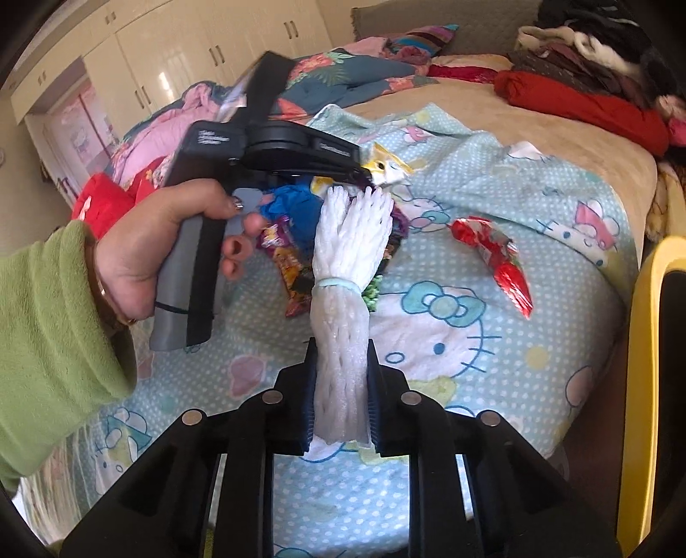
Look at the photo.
(1) What's the distance from my viewpoint to the blanket @ (492, 365)?
Solution: 12.0cm
(2) Next: depth of the point at (445, 255) minus depth of the point at (321, 275).
Solution: 4.3cm
(3) Tell me how far into the scene the point at (336, 250) sits, measured from the camera.
Solution: 13.4cm
(4) Estimate depth: the point at (499, 140).
Solution: 30.8cm
(5) what depth is the point at (355, 230) at
Solution: 13.9cm
(6) Is the point at (290, 319) farther from the camera than the point at (388, 129), or is it the other way around?
Solution: The point at (388, 129)
(7) The blanket @ (492, 365) to the point at (321, 275), how far?
Solution: 10.4cm
